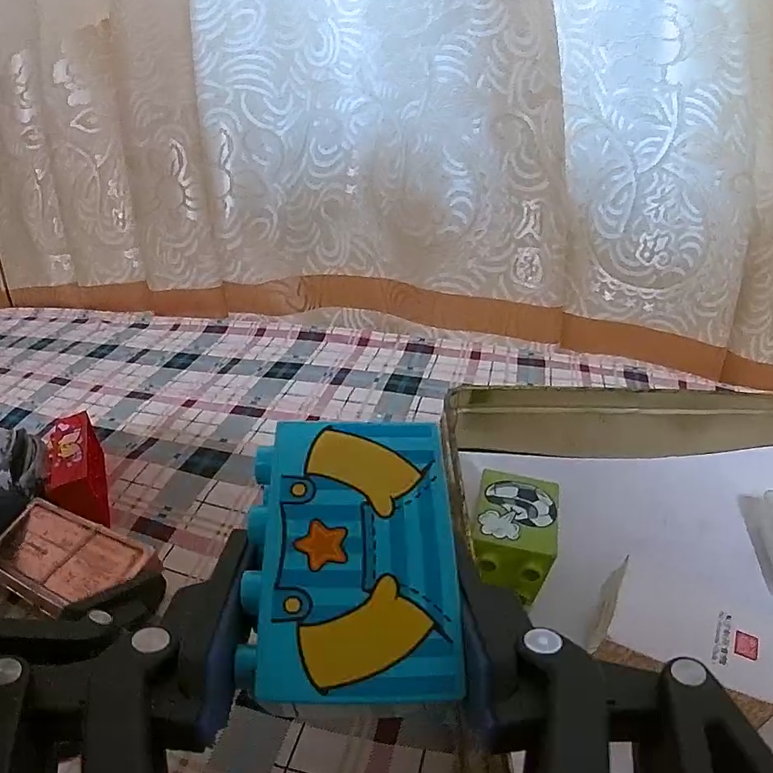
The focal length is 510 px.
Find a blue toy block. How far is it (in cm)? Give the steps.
Location: (352, 598)
Endpoints: (261, 563), (455, 564)
Span in pixels = sqrt((455 - 261)^2 + (564 - 563)^2) = 194 px
True span ≈ 3.8 cm
Depth = focal length * true span / span in pixels = 510 * 3.8 / 194 = 10.0 cm
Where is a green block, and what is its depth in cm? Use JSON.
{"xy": [512, 527], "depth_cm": 16.7}
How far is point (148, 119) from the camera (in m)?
0.34
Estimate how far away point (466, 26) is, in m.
0.26
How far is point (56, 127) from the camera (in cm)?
37.1
